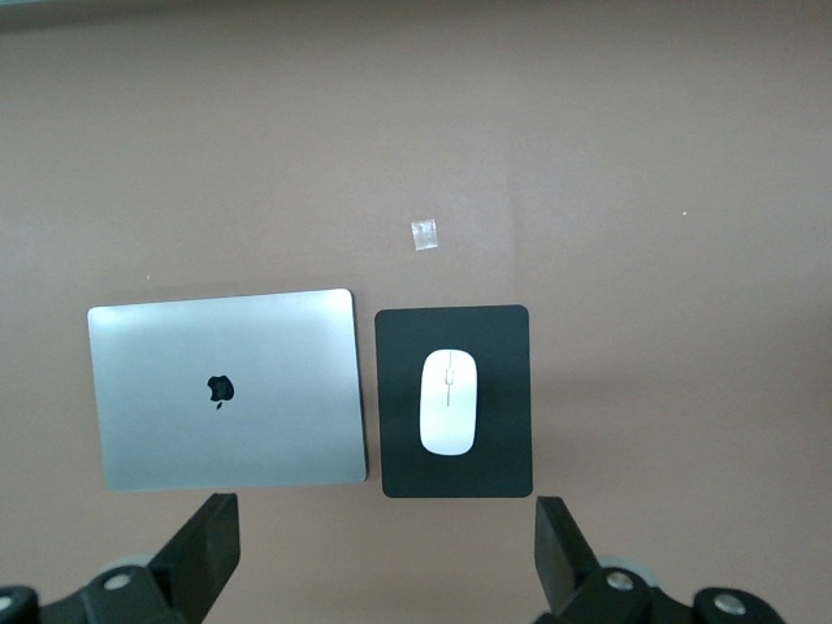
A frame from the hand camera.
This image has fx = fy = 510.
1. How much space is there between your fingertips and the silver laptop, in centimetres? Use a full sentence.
Right now, the silver laptop is 44 cm from the gripper tips.
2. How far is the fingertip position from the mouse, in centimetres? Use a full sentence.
From the fingertips, the distance to the mouse comes to 36 cm.
